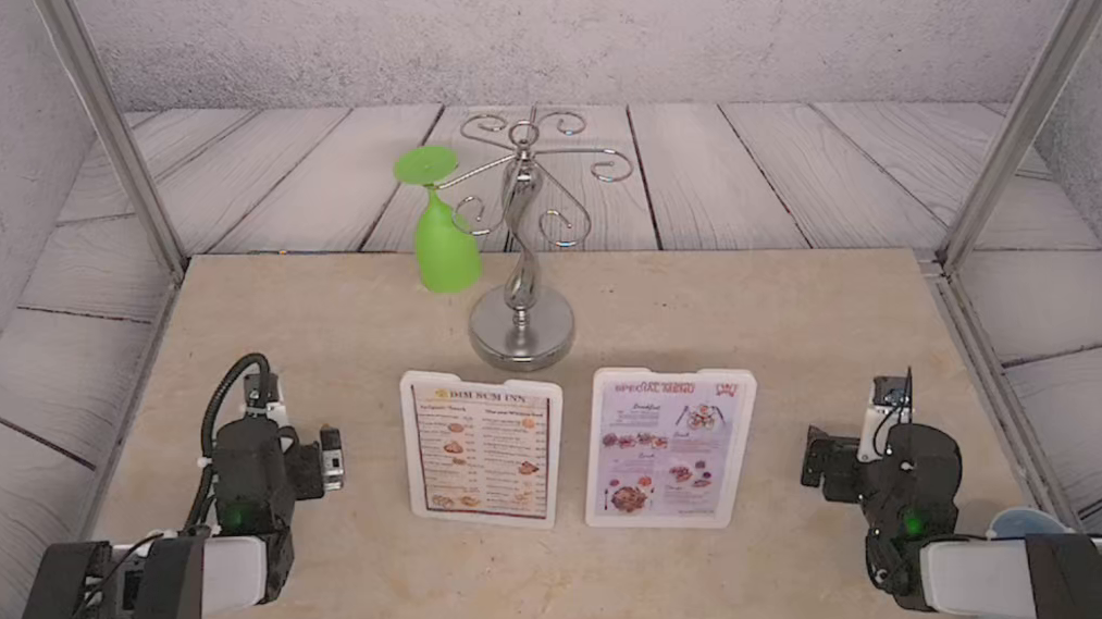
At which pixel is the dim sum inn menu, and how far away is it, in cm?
(480, 452), 88.5 cm
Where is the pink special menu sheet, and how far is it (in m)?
(668, 448), 0.889 m
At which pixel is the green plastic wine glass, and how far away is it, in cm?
(447, 260), 101.9 cm
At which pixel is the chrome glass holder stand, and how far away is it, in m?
(525, 326), 1.143 m
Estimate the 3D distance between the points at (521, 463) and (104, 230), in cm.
64.8
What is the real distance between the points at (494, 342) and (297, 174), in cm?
36.6
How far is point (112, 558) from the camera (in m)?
0.53
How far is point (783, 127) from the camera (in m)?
1.11
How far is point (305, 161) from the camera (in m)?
1.14
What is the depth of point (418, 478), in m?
0.92
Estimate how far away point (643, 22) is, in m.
1.00
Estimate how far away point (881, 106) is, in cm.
108.9
